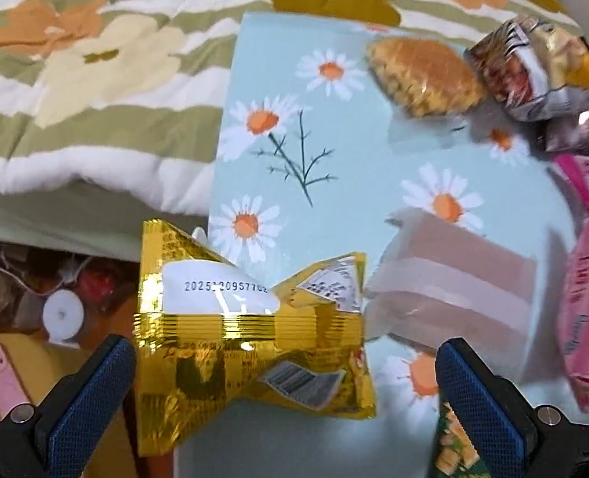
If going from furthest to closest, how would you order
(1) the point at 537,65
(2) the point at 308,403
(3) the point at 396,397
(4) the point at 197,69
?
1. (4) the point at 197,69
2. (1) the point at 537,65
3. (3) the point at 396,397
4. (2) the point at 308,403

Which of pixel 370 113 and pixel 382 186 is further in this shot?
pixel 370 113

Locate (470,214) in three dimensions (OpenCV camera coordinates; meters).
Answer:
(0.117, -0.016, 0.218)

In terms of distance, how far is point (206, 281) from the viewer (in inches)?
4.89

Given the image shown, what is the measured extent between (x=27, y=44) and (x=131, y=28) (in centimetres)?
20.4

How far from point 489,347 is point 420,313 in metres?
0.04

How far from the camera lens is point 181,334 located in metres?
0.12

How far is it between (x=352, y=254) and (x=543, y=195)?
17.6 centimetres

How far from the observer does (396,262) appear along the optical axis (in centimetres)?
17.7

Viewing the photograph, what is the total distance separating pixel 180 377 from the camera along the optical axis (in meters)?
0.11

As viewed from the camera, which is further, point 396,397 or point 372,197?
point 372,197

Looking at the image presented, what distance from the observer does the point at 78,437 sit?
0.212 ft

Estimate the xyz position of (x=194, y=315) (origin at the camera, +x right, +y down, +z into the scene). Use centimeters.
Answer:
(-3.5, 2.6, 11.8)

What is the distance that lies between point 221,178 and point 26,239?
600 millimetres

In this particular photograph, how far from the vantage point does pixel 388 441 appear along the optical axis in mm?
163

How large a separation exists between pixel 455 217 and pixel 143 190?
33.8cm

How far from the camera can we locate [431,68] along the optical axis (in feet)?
0.73

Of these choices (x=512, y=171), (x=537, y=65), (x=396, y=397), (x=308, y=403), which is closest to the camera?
(x=308, y=403)

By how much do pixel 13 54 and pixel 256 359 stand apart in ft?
2.14

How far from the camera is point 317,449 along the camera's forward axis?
15.9 centimetres

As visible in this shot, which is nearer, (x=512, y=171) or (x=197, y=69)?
(x=512, y=171)

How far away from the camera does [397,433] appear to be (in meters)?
0.17

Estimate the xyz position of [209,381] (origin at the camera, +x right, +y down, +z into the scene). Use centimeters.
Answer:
(-2.9, 4.9, 11.4)
